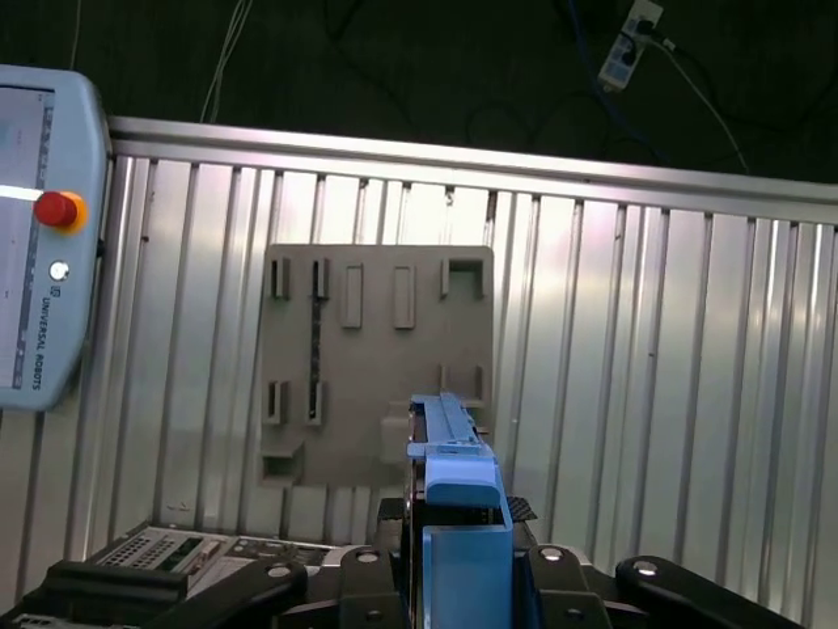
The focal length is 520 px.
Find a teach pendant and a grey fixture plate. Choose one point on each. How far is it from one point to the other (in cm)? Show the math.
Teach pendant: at (39, 250), depth ≈ 44.1 cm
Grey fixture plate: at (373, 355), depth ≈ 46.6 cm
Offset across the image ≈ 30.0 cm
Depth offset = 46.6 - 44.1 = 2.5 cm
Straight-line distance = √(offset across the image² + depth offset²) = √(30.0² + 2.5²) = 30.1 cm
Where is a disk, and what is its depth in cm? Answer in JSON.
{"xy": [458, 492], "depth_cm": 12.5}
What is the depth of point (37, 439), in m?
0.480
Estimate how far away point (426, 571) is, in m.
0.116
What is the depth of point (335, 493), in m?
0.473
